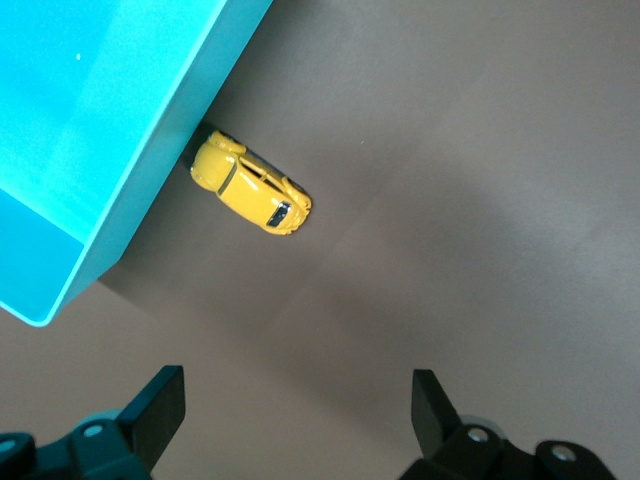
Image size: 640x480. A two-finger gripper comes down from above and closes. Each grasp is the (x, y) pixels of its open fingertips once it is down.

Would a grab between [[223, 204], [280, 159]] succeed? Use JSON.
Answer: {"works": true}

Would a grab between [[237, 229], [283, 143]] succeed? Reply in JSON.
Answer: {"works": true}

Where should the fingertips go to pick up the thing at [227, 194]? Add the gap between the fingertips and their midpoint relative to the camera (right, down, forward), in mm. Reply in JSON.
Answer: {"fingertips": [[232, 226], [284, 145]], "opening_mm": 87, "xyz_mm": [-57, -49, 335]}

